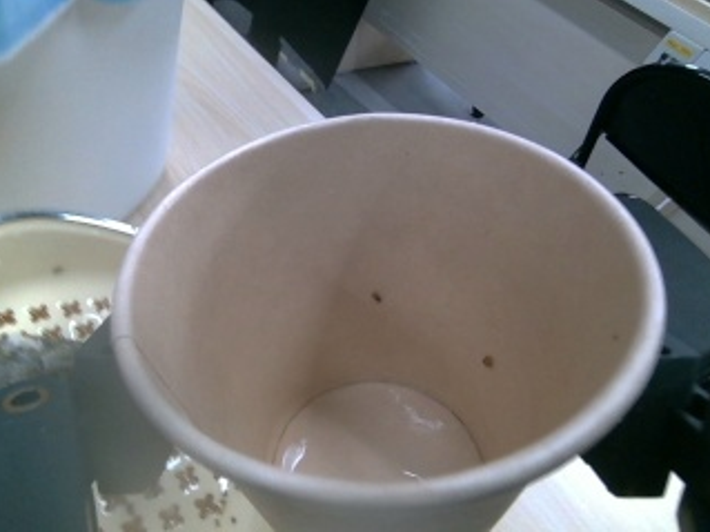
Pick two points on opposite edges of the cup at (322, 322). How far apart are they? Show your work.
Actual size ~ 7.0 cm
Endpoints: (114, 322), (662, 322)
Apparent size = 662 - 114 = 548 px
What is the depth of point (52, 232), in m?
0.18
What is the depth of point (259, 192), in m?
0.10
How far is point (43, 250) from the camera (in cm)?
18.1
